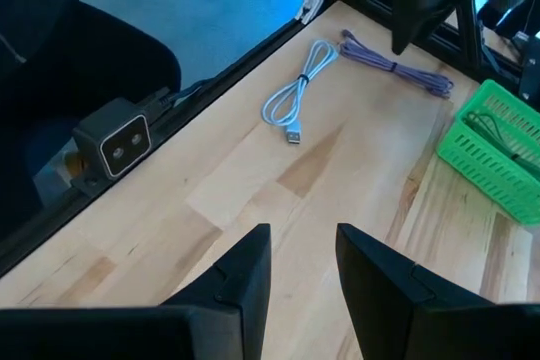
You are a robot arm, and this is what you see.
Question: What is the forward (approach-axis) distance from the jaw tips to the green basket at (538, 140), in inches? Tell me briefly.
Answer: 11.0 inches from the fingertips.

Question: The green basket at (538, 140) sideways from the fingers: how far, in inches? Tell me briefly.
Answer: 11.7 inches to the right to line up with the green basket at (538, 140).

